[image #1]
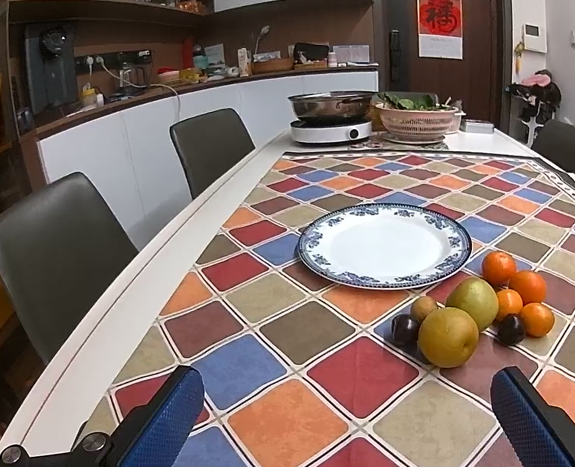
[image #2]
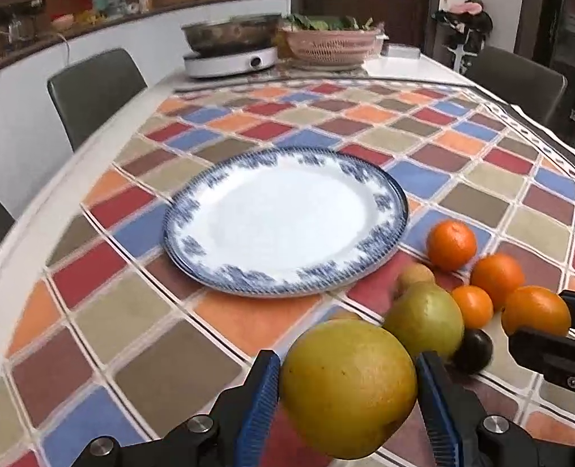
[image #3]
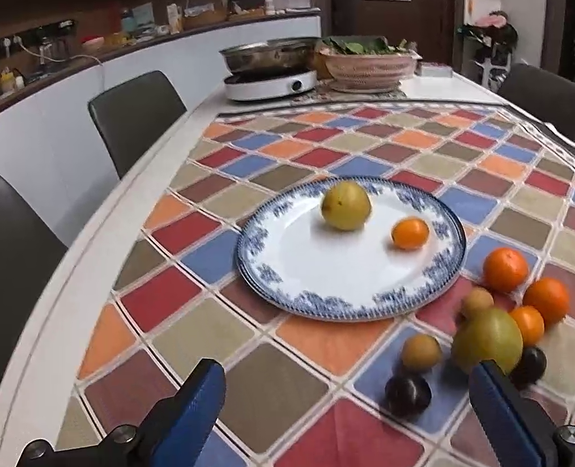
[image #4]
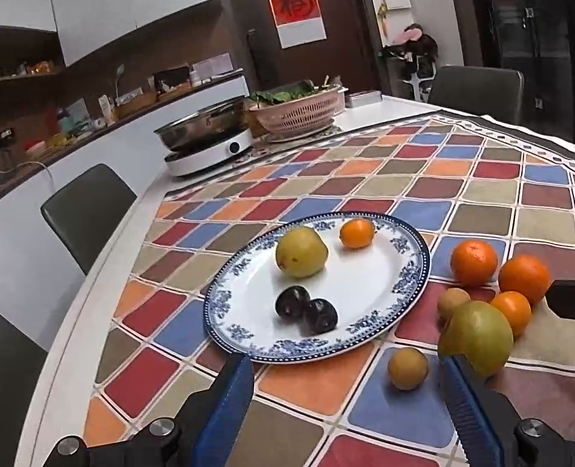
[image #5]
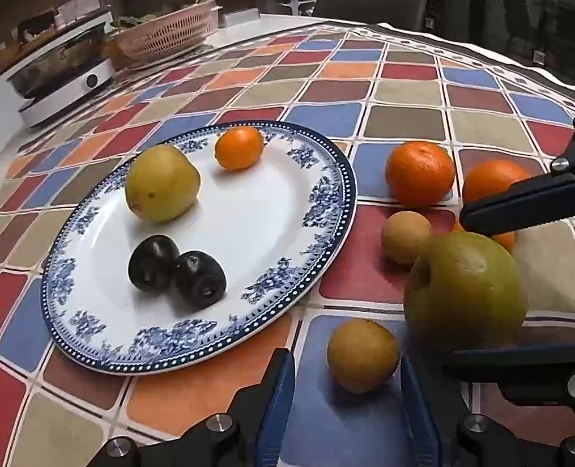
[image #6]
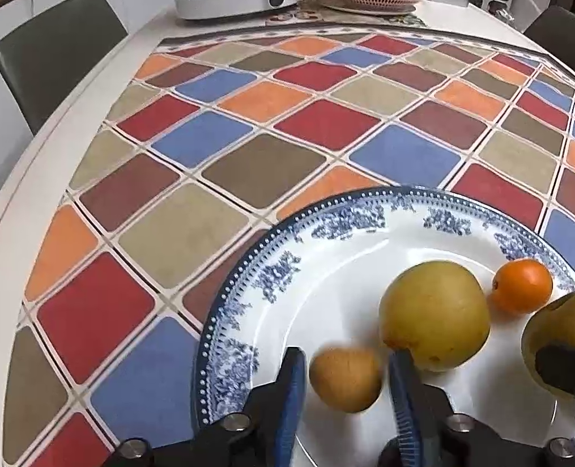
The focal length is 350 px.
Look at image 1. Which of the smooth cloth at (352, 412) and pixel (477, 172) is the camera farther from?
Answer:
pixel (477, 172)
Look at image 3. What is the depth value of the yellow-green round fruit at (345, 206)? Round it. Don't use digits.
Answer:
thirteen inches
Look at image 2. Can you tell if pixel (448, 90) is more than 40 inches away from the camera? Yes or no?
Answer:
no
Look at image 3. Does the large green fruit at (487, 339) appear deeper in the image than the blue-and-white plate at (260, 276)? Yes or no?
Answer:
no
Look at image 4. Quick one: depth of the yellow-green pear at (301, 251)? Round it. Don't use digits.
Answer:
thirteen inches
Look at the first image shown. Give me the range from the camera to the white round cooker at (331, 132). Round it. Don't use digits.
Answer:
thirty-eight inches
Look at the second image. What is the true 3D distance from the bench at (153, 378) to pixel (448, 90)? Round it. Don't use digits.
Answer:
thirty-one inches
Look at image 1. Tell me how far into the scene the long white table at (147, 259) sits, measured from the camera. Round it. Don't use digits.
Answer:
twenty inches
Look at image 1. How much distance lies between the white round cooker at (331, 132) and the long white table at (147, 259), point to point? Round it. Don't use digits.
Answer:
twenty-six inches
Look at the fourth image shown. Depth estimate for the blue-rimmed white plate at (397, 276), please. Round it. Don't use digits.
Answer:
eleven inches
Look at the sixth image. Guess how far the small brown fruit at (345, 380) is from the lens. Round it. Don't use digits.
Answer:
four inches
